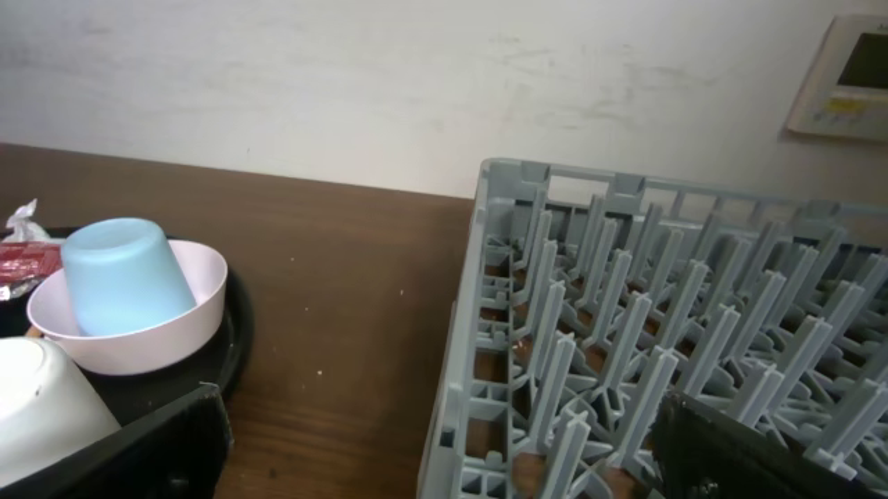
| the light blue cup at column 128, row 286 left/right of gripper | Left. |
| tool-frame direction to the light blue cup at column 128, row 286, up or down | Down. |
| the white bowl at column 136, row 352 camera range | 279 millimetres. |
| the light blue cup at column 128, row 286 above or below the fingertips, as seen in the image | Above. |
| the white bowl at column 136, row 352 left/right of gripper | Left. |
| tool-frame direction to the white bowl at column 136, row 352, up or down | Down. |
